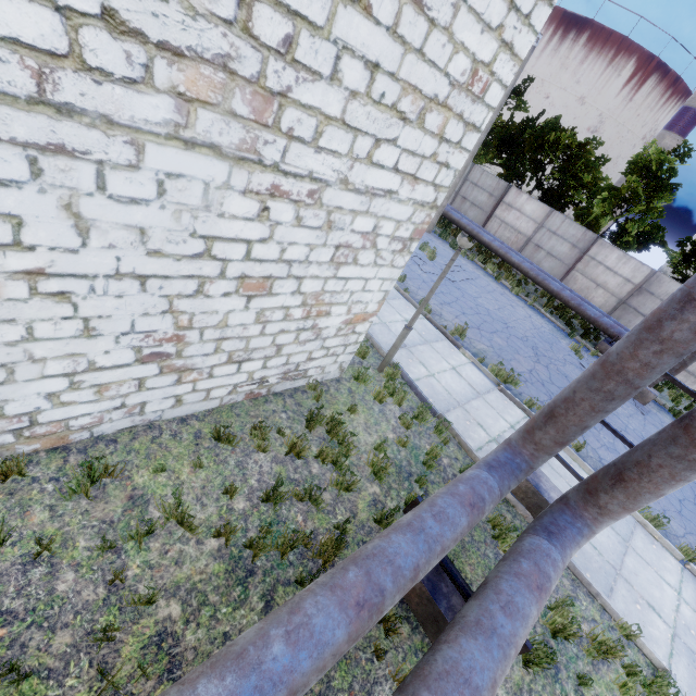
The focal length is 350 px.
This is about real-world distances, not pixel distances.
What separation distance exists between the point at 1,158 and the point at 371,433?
222 inches

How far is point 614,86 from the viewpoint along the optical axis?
69.8m

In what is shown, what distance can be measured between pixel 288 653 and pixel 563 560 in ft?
11.9

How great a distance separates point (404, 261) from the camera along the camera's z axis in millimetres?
5586

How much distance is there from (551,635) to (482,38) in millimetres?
7466

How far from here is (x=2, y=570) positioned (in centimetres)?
320

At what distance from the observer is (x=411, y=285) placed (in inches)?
494

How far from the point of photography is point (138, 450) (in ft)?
14.6

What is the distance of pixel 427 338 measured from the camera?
394 inches

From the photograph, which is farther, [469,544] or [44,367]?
[469,544]

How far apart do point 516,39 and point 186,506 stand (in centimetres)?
655

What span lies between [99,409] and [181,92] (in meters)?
3.48

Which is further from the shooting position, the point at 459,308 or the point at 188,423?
the point at 459,308

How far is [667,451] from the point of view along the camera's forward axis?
400cm

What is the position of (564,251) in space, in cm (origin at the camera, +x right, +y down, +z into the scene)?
(1182, -524, 1895)

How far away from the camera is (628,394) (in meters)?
4.27

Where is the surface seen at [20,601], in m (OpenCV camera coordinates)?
(-2.92, 2.26, 3.10)

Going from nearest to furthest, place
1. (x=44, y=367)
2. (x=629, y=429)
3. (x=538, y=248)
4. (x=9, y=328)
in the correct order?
(x=9, y=328) < (x=44, y=367) < (x=629, y=429) < (x=538, y=248)

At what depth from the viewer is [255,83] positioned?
8.89 feet

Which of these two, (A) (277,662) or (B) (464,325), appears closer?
(A) (277,662)

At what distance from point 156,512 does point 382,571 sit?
2.66m

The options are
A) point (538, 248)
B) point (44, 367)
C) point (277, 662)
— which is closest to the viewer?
point (277, 662)

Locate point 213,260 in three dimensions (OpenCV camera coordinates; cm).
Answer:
(-139, -90, 359)
